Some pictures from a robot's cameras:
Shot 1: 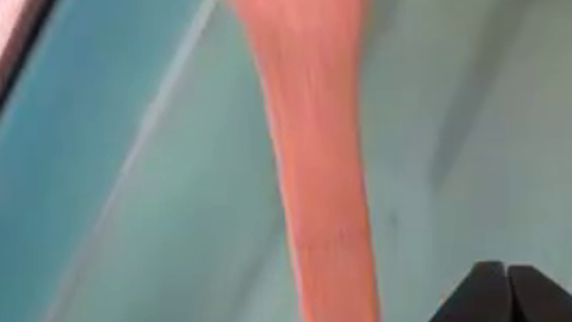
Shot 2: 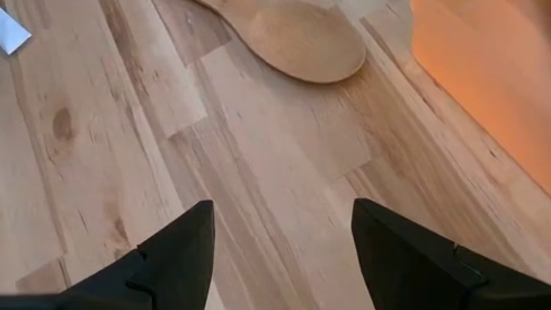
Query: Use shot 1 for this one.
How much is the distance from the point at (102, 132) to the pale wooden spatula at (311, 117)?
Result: Roughly 10.9 cm
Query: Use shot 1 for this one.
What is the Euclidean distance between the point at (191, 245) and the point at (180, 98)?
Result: Roughly 5.3 cm
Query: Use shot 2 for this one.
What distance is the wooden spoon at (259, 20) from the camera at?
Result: Roughly 27.7 cm
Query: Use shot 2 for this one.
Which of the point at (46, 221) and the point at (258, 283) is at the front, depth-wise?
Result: The point at (258, 283)
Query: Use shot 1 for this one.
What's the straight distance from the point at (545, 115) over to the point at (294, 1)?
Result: Roughly 10.2 cm
